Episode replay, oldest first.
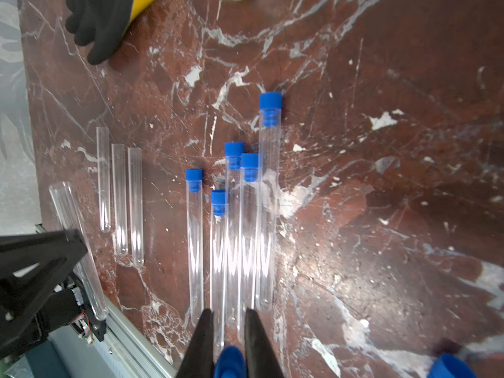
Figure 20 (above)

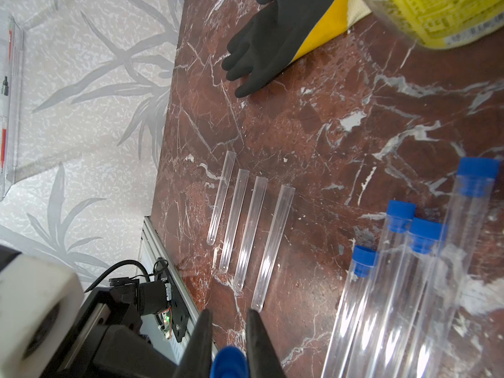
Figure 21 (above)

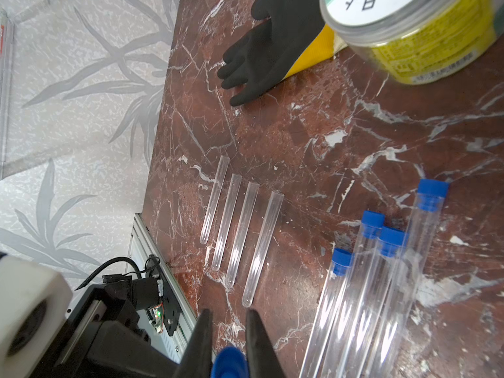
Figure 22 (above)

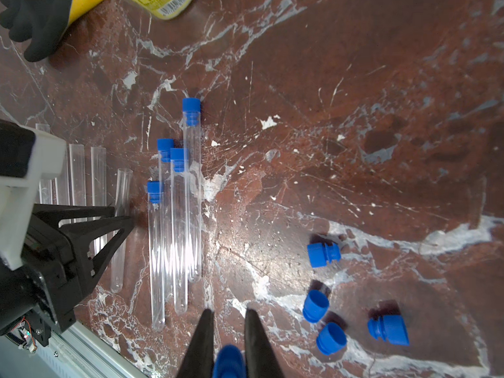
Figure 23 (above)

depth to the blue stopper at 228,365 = 3 in
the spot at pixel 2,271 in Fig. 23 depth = 5 in
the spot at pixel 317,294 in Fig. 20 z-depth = 7 in
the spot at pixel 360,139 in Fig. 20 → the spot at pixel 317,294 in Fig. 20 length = 4 in
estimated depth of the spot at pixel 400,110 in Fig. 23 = 6 in
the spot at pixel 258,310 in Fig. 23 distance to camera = 8 in
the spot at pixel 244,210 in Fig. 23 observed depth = 8 in
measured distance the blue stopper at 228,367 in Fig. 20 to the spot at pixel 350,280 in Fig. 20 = 4 in
